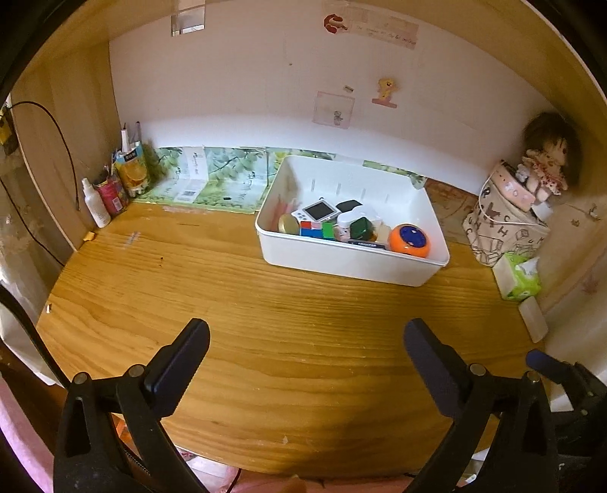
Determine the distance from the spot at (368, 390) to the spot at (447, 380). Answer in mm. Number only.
251
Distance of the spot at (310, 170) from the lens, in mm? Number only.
492
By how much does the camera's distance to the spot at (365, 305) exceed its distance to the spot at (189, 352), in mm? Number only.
271
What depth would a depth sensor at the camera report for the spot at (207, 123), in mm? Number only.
421
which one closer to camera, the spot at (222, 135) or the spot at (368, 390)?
spot at (368, 390)
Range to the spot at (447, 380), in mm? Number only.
65
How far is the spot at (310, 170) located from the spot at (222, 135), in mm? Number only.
216
